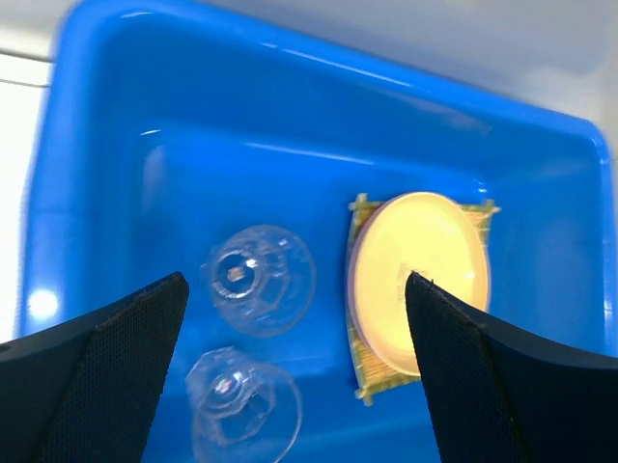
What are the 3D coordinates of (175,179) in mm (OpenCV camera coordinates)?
(-121, -50, 343)

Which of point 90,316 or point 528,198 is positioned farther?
point 528,198

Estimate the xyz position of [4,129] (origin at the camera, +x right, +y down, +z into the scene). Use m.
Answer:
(-0.238, -0.082, 0.293)

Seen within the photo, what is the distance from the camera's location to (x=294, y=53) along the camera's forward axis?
9.25 inches

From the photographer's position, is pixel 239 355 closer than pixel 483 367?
No

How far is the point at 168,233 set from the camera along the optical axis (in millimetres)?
340

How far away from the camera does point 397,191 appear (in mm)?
454

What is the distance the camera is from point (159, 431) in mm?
333

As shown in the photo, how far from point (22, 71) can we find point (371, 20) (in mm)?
273

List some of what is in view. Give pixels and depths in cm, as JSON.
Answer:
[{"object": "mat", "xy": [371, 381], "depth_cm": 40.4}, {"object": "yellow-tan plate", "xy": [417, 239], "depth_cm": 44.1}]

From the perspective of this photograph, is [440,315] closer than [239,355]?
Yes

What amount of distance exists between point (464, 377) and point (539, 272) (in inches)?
17.45

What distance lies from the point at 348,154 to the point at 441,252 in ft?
0.541

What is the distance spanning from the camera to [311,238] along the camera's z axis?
1.320ft

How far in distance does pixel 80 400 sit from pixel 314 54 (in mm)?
225

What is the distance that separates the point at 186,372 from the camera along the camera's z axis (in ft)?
1.132

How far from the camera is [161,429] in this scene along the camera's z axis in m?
0.333

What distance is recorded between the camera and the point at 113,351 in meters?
0.093
